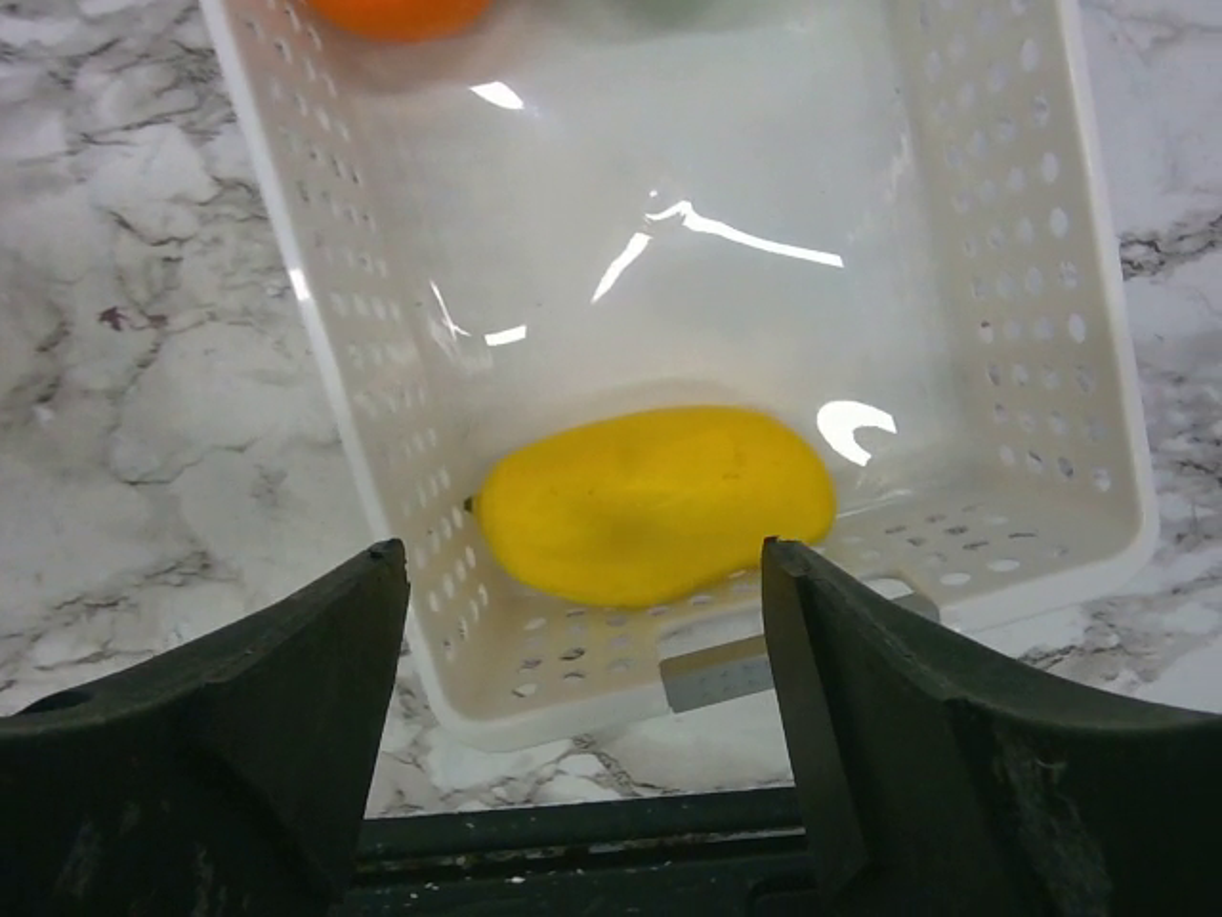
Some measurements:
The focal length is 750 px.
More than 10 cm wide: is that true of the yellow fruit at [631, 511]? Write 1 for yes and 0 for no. 0
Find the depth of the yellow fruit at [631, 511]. Somewhere near 23.5 cm.
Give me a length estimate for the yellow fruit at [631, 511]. I'd say 10.8 cm.
